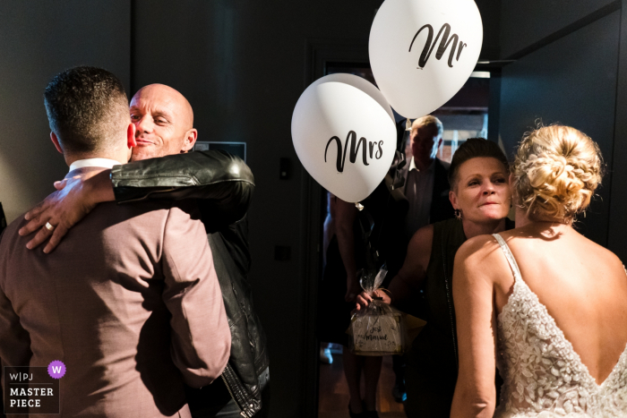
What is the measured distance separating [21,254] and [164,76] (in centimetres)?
204

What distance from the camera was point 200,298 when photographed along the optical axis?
3.38ft

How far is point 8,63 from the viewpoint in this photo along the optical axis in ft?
8.38

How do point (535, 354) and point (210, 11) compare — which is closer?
point (535, 354)

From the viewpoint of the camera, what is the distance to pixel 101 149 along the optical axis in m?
1.04

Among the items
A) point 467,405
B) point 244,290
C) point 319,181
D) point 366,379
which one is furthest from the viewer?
point 366,379

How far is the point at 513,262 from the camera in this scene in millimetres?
1142

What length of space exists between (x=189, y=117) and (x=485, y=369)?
4.46 feet

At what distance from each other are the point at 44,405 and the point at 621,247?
220 centimetres

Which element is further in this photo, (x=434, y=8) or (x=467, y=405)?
(x=434, y=8)

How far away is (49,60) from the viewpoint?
8.55 feet

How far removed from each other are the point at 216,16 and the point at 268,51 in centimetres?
41

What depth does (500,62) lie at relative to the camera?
2773mm

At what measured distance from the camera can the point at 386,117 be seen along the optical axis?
1.65 meters

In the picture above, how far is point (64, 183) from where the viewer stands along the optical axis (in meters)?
1.02

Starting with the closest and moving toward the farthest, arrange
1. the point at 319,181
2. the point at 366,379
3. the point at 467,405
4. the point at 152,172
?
the point at 152,172 → the point at 467,405 → the point at 319,181 → the point at 366,379

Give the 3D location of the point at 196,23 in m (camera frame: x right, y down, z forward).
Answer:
(-0.77, -1.22, 2.75)

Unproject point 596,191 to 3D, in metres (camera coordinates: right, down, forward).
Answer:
(1.41, -0.09, 2.08)

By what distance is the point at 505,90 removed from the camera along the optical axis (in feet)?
9.34

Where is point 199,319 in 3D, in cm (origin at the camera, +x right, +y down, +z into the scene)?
(-28, 27, 103)

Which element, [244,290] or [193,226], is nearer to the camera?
[193,226]

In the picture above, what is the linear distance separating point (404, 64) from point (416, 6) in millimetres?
201

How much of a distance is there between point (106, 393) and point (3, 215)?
207 centimetres
